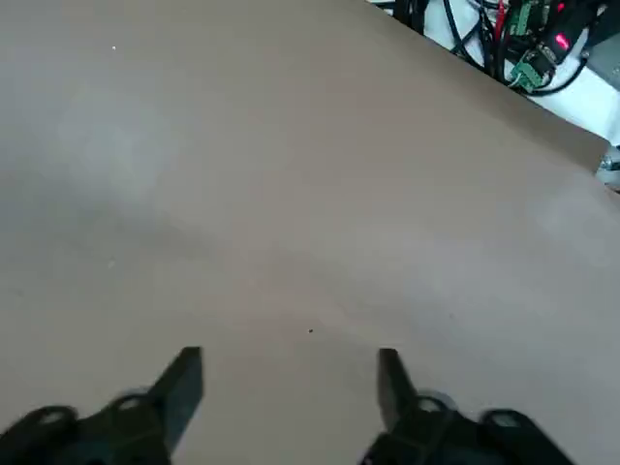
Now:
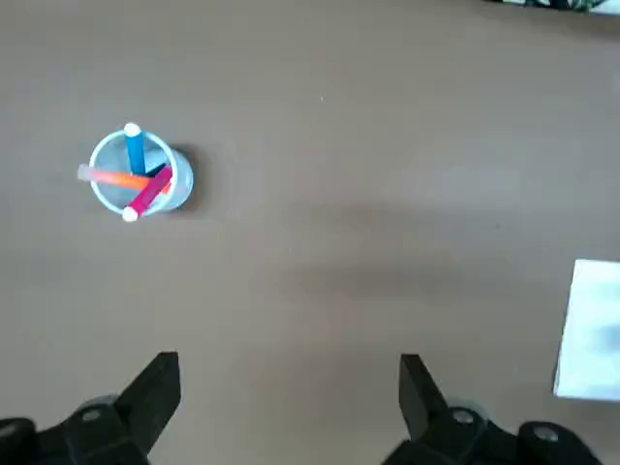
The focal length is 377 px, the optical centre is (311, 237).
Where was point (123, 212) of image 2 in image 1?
out of view
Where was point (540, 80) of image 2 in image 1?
[437, 155]
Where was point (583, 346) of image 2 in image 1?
out of view
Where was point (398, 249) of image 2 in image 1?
[147, 311]
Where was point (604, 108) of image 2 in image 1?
[510, 228]
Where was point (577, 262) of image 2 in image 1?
hidden
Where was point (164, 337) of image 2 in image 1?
out of view
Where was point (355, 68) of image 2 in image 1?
[180, 28]
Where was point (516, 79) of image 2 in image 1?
[406, 141]
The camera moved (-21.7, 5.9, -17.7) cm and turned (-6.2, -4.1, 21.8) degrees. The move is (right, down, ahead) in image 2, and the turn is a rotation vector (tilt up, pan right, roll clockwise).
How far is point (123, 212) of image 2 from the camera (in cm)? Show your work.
Match in image 1: out of view, so can't triangulate
Depth: about 38.0 cm
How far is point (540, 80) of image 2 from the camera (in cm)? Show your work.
Match in image 1: (437, 155)
Lens distortion: small
Without the rotation = (437, 155) rotated by (6.2, 4.1, -21.8) degrees = (422, 60)
Parallax in x = 422 - 540 = -118 px
Pixels from centre = 422 - 311 = 111 px
Depth = (focal length * move right - pixels from centre * move ahead) / parallax = (377 * (-21.7) - 111 * (-17.7)) / (-118) = (-8180.9 - (-1964.7)) / (-118) = -6216.2 / (-118) = 52.7 cm
